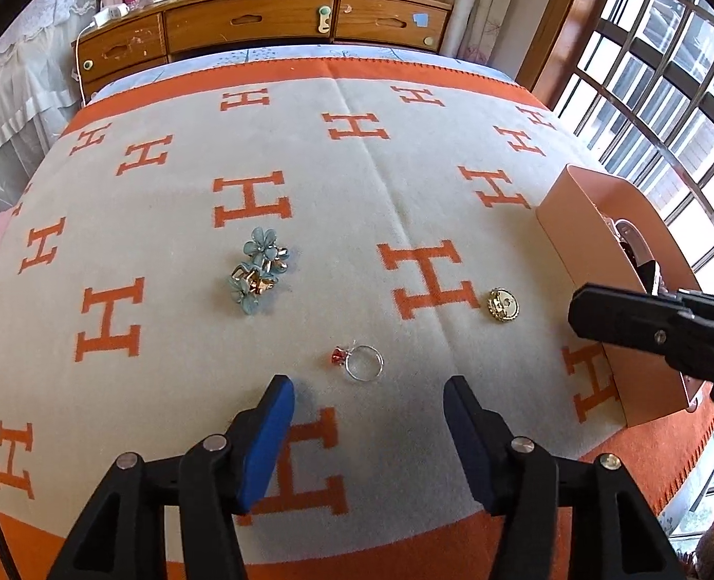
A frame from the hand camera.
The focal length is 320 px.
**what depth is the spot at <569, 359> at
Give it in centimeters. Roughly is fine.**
15

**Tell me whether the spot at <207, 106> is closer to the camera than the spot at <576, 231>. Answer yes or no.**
no

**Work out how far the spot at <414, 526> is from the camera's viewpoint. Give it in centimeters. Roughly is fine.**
10

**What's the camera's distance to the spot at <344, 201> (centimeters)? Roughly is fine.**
18

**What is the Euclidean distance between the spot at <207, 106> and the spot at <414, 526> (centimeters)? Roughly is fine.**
34

